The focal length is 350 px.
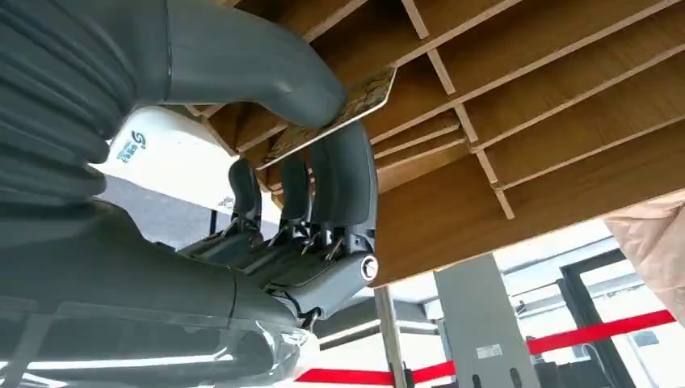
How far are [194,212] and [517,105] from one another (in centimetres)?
176.2

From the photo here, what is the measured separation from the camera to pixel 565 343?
989 mm

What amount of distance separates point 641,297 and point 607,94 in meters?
3.76

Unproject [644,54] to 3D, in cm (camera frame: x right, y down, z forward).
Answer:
(11.0, -5.2, 12.7)

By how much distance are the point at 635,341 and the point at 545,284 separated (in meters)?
0.81

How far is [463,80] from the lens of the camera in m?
0.14

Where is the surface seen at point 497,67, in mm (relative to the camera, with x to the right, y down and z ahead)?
(61, -51, 137)

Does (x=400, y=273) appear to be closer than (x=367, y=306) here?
Yes

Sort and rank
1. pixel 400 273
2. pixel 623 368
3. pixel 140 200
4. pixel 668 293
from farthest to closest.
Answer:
pixel 623 368 > pixel 140 200 > pixel 668 293 > pixel 400 273

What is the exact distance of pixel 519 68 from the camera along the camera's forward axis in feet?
0.43

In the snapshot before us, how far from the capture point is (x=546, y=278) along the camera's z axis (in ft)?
9.89

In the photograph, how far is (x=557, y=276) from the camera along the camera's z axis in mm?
2978

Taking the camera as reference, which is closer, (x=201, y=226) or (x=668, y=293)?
(x=668, y=293)

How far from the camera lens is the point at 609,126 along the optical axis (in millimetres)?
150

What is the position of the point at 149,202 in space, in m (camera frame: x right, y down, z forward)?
(-0.888, 0.025, 1.587)

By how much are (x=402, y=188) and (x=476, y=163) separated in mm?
48

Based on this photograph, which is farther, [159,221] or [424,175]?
[159,221]

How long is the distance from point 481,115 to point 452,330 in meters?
1.00

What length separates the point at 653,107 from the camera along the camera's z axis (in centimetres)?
14.4

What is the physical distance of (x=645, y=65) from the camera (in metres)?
0.13

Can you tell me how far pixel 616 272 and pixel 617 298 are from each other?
0.820 ft

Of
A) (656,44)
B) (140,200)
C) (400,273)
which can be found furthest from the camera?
(140,200)

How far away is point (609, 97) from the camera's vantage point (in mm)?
155
